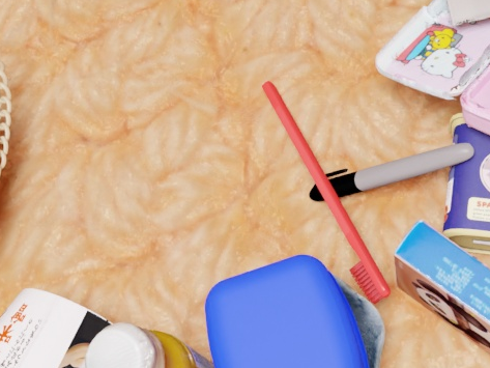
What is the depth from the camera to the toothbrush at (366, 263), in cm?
71.3
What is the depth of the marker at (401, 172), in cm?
70.4
